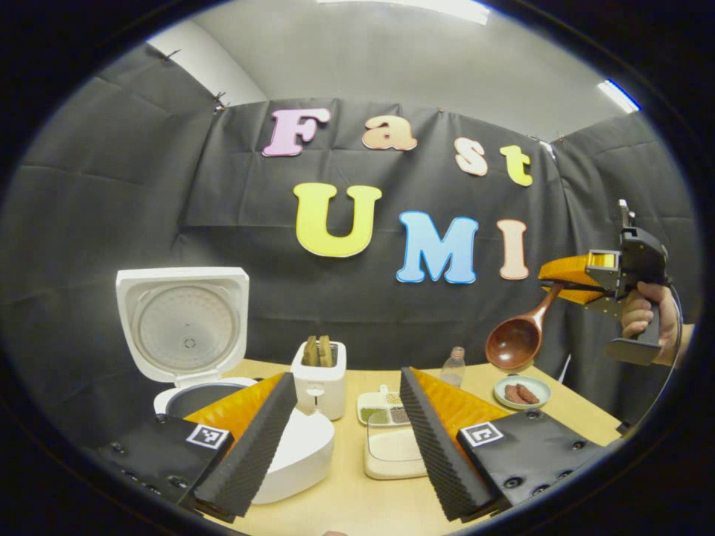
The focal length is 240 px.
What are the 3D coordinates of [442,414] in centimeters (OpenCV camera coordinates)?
(4.0, 7.6, 8.4)

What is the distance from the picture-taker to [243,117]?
0.907 meters

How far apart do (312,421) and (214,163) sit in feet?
3.951

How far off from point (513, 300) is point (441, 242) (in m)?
0.522

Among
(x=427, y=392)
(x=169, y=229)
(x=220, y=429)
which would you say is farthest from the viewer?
(x=169, y=229)

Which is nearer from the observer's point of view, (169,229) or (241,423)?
(241,423)

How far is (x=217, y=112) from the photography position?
0.880 meters

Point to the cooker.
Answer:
[284, 454]

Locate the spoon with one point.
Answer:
[518, 341]

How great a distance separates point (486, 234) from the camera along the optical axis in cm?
98.6

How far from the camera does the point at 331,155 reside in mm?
950

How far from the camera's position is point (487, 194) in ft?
3.225

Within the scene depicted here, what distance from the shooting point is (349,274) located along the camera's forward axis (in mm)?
948

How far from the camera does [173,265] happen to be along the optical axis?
0.814 m

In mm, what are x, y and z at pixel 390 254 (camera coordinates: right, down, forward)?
(135, -60, 957)

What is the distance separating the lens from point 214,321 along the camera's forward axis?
0.398m

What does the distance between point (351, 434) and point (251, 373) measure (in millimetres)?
489

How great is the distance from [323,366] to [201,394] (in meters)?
0.319

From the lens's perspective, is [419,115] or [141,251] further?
[419,115]
